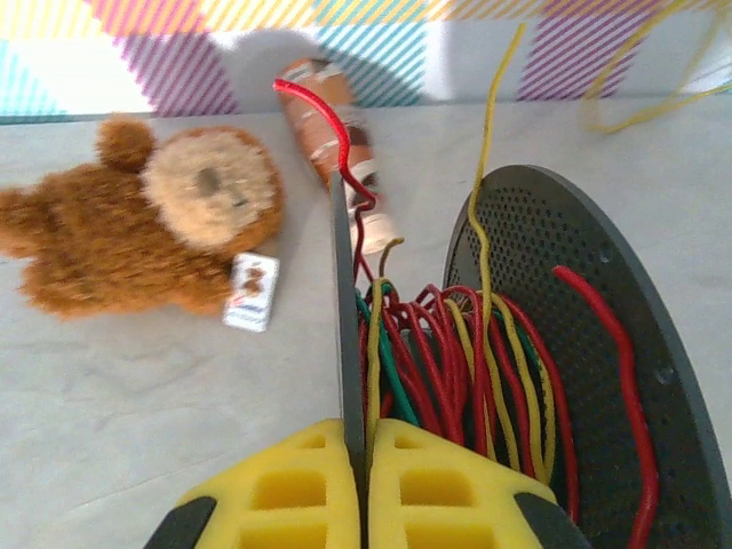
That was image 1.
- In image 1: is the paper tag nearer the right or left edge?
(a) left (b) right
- (a) left
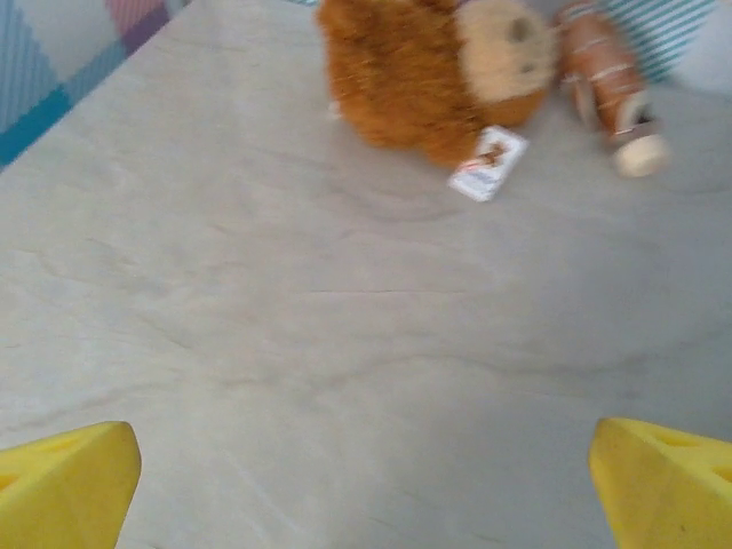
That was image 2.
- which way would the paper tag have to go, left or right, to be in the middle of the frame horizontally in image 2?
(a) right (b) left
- (b) left
